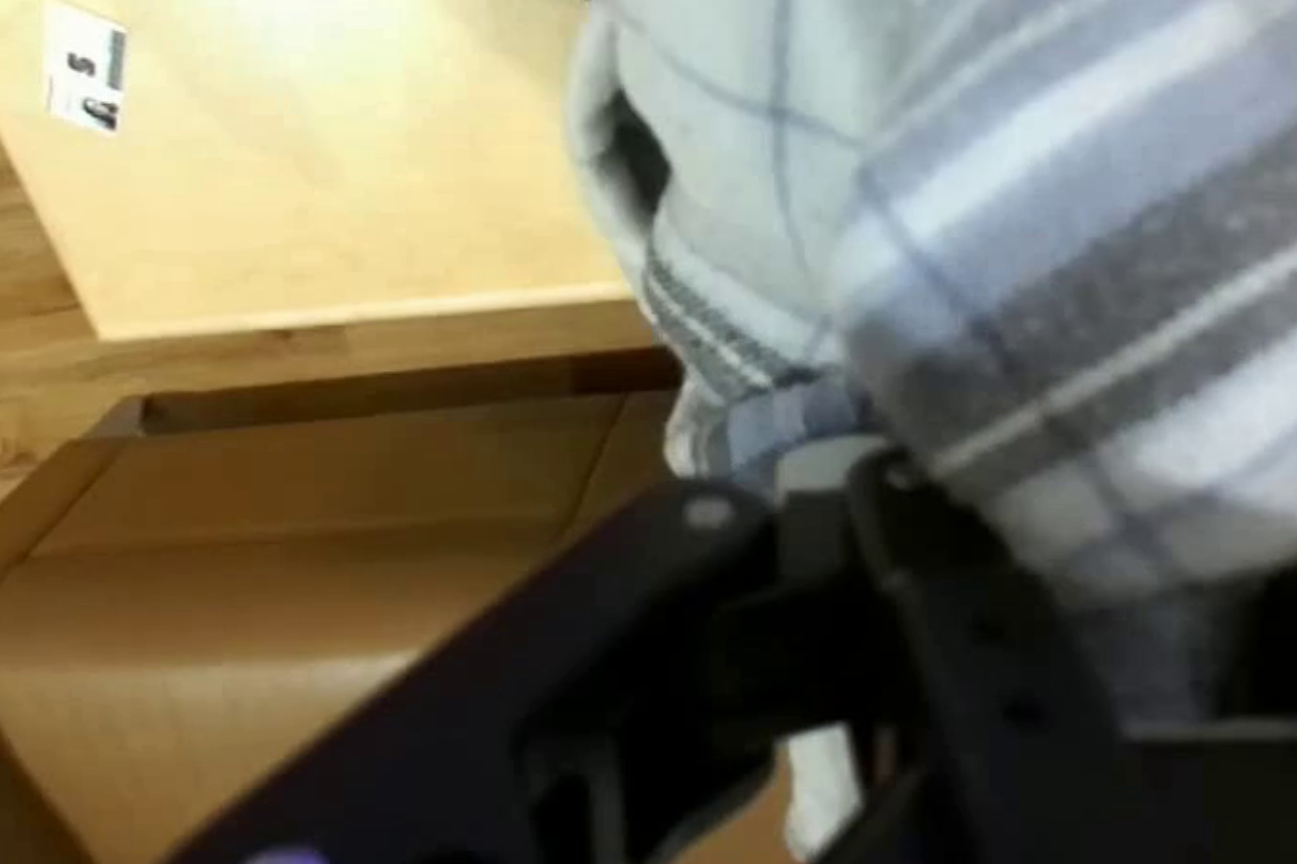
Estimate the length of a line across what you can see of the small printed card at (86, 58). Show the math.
Physical span ≈ 8.0 cm
Edge pixels: (86, 12), (86, 127)
Span in pixels = 127 - 12 = 115 px
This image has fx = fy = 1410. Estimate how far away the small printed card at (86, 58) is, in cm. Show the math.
Depth = focal length * physical span / span in pixels = 1410 * 8.0 / 115 = 98.1 cm
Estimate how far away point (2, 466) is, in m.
1.757
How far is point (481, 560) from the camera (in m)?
1.247
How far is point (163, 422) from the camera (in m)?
1.643
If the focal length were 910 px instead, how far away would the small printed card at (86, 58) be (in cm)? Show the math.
Depth = focal length * physical span / span in pixels = 910 * 8.0 / 115 = 63.3 cm
